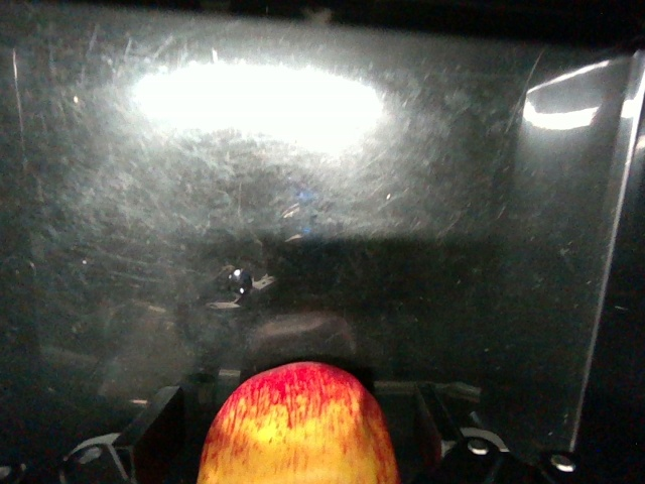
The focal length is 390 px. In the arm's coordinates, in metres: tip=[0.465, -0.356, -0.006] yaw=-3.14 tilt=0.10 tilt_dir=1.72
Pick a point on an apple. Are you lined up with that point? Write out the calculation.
Apple: at (298, 428)
Where the gripper would land: (301, 392)
Error right in the picture ≈ 0.002 m
Error up in the picture ≈ 0.019 m (as if seen from straight overhead; perspective puts the point's pixel below the landing spot)
Picture right, in the arm's axes = (cos(yaw), sin(yaw)) = (cos(-3.14), sin(-3.14)) = (-1.000, -0.002)
Picture up, in the arm's axes = (-sin(yaw), cos(yaw)) = (0.002, -1.000)
Move = error right × picture right + error up × picture up = 0.002 × (-1.000, -0.002) + 0.019 × (0.002, -1.000) = (-0.002, -0.019) m
New position = tip + move = (0.465, -0.356) + (-0.002, -0.019) = (0.463, -0.375) m
Length of the move = √((-0.002)² + (-0.019)²) = 0.019 m
Lined up (within 0.02 m)? 0.019 < 0.02, so yes
